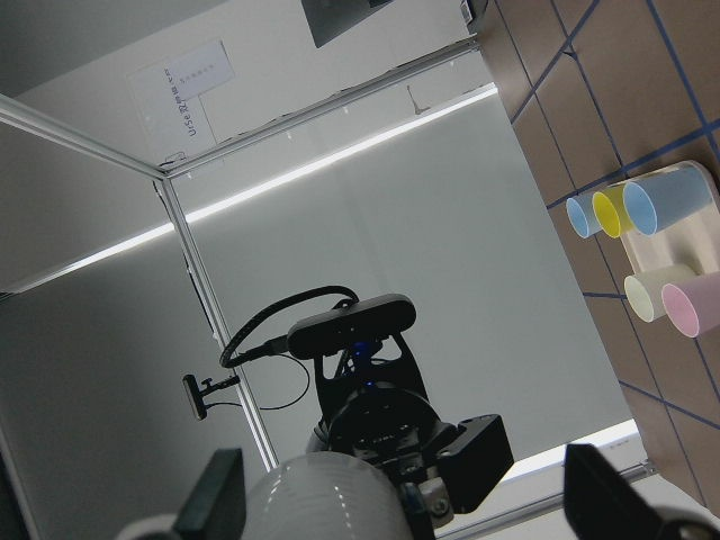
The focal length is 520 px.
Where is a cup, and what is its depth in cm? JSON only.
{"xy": [691, 300], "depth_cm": 66.3}
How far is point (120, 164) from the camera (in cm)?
120.4
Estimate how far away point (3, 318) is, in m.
2.728
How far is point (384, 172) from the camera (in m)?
2.627
